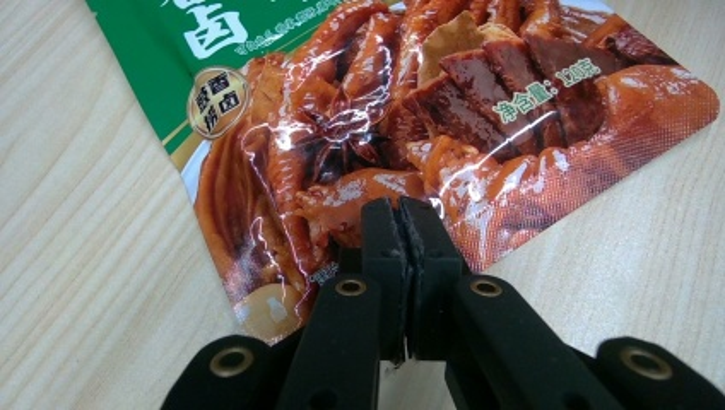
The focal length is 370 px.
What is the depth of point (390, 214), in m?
0.088
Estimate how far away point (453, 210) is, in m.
0.108
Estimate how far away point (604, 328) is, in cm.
10.1
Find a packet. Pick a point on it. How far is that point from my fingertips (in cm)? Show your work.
Where the fingertips would meet: at (394, 229), depth ≈ 11.4 cm
Packet: at (484, 106), depth ≈ 11.6 cm
Forward = object depth - fingertip depth = 11.6 - 11.4 = 0.2 cm
Right of the fingertips ≈ 2.9 cm
Down from the fingertips ≈ -3.8 cm
Distance = sqrt(forward^2 + right^2 + down^2) = sqrt(0.2^2 + 2.9^2 + (-3.8)^2) = 4.8 cm
